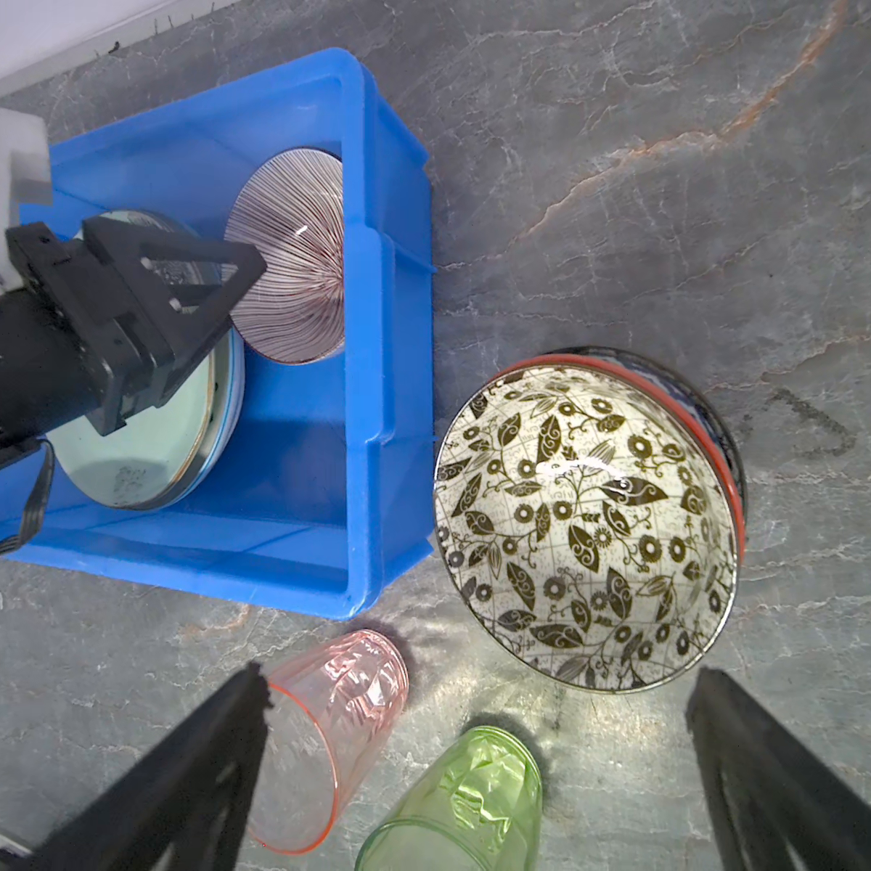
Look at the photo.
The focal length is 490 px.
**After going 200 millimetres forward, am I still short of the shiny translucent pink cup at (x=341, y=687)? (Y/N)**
N

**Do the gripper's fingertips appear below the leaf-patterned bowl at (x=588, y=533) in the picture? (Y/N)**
Y

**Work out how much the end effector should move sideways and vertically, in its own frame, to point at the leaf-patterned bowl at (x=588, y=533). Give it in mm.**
right 54 millimetres and down 59 millimetres

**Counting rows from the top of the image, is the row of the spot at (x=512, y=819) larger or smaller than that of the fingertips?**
larger

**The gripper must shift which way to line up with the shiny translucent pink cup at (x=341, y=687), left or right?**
left

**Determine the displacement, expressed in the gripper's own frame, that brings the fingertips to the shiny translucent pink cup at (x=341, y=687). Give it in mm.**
left 73 millimetres, down 158 millimetres and forward 118 millimetres

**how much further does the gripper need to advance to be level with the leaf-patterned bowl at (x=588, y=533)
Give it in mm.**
about 118 millimetres

